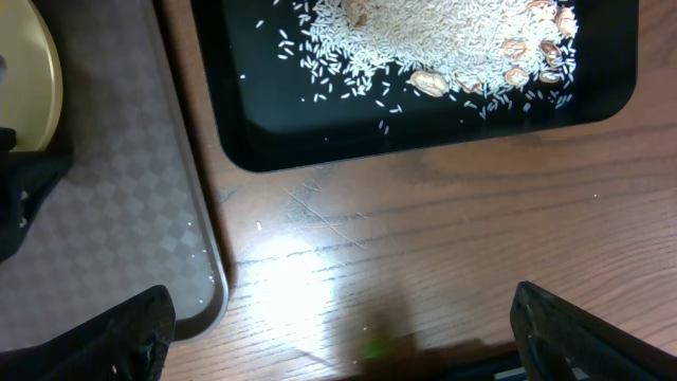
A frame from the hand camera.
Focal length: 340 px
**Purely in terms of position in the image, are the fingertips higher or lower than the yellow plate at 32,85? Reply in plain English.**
In the image, the fingertips appear lower than the yellow plate at 32,85.

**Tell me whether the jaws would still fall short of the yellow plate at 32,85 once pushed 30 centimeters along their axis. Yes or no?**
No

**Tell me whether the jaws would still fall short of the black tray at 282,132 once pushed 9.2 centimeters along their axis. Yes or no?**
Yes

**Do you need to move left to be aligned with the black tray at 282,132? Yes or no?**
Yes

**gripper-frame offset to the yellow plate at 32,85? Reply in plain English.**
Measured from the fingertips in gripper coordinates, the yellow plate at 32,85 lies 0.222 meters to the left, 0.037 meters up and 0.183 meters forward.

